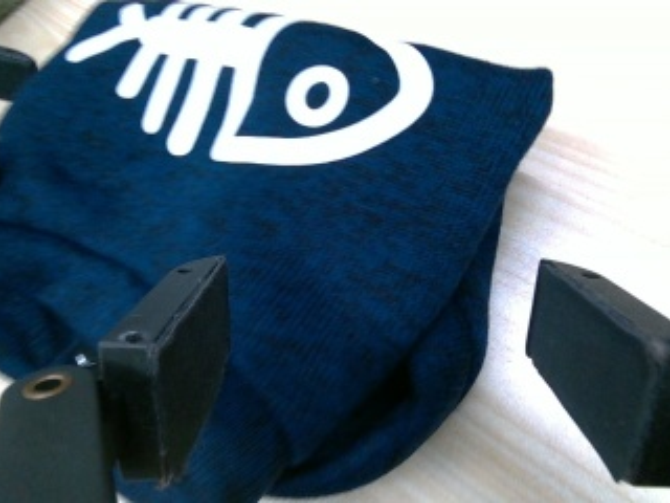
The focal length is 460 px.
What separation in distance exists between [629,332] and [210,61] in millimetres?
158

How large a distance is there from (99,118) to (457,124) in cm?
14.3

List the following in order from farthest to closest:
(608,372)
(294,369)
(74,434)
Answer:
(294,369)
(608,372)
(74,434)

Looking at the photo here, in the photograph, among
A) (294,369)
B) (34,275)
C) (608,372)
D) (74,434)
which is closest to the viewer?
(74,434)

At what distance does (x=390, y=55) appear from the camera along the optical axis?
0.480 feet

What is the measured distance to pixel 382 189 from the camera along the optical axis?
0.435 feet

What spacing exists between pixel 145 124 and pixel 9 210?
0.201 feet

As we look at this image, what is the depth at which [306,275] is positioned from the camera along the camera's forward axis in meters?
0.128

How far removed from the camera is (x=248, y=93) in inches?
6.18

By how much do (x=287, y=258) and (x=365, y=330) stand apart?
30 millimetres

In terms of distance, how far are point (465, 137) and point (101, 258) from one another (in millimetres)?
132

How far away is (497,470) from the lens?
0.136 meters

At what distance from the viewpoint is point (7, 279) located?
16.1 centimetres

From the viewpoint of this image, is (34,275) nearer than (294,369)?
No

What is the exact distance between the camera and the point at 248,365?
117 millimetres

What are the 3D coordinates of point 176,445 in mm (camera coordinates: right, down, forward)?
(-24, 29, 69)

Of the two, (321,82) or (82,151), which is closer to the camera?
(321,82)

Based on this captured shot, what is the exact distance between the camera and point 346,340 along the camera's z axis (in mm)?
120

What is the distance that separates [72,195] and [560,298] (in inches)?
6.81

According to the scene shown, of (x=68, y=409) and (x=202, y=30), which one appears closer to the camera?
(x=68, y=409)

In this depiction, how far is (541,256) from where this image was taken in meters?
0.158

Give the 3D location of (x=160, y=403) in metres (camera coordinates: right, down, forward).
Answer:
(-0.025, 0.021, 0.064)

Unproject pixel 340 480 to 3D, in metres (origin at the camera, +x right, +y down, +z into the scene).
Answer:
(0.001, 0.065, 0.128)
